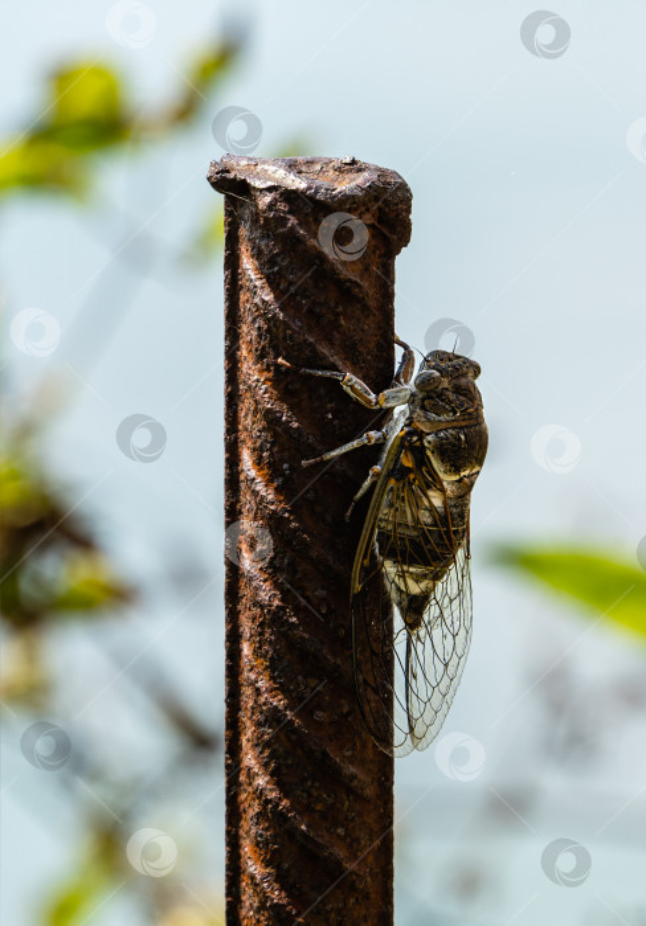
### How far away from the viewer does the cicada sit?
6.9 inches

### Of the two, the spot at (x=282, y=581) and the spot at (x=90, y=140), which one is farther back?
the spot at (x=90, y=140)

### What's the length of the vector from the cicada located at (x=413, y=544) to the rusty metal rod located at (x=305, y=536)?
1.2 inches

### Compute the depth of the rusty metal rod in camera coordinates.
5.7 inches

### What distance separates the spot at (x=317, y=318) from the camera?
5.7 inches

### Tell me the distance from the viewpoint to the spot at (x=278, y=210).
5.8 inches

